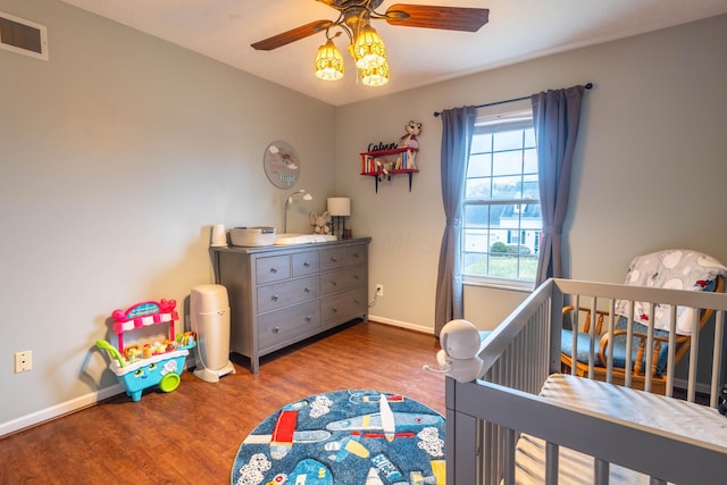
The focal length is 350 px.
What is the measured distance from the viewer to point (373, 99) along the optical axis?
143 inches

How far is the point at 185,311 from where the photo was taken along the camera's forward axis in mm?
2660

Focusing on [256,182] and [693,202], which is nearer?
[693,202]

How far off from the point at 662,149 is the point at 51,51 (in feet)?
12.5

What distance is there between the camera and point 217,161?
281cm

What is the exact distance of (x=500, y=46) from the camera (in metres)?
2.53

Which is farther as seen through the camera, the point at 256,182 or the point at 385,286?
the point at 385,286

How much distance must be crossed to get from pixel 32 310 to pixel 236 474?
4.89 ft

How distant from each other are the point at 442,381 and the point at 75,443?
85.6 inches

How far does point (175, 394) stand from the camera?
7.61 ft

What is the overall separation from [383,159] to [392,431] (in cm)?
253

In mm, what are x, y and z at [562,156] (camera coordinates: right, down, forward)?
(1496, -648, 2611)

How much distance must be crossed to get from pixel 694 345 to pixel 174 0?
3.08 m

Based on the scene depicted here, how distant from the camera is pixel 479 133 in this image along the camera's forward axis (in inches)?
122

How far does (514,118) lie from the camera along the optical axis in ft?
9.52

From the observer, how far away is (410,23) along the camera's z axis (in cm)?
166

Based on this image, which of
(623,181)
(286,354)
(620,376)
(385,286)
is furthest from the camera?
(385,286)

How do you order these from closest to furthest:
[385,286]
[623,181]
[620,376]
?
[620,376] → [623,181] → [385,286]

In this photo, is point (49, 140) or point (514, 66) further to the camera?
point (514, 66)

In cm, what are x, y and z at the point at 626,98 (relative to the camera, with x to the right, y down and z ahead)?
(183, -100, 242)

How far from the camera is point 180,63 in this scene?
2539 mm

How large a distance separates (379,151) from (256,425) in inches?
102

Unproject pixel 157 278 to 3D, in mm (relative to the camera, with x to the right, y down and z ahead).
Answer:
(-1472, 260, 2484)
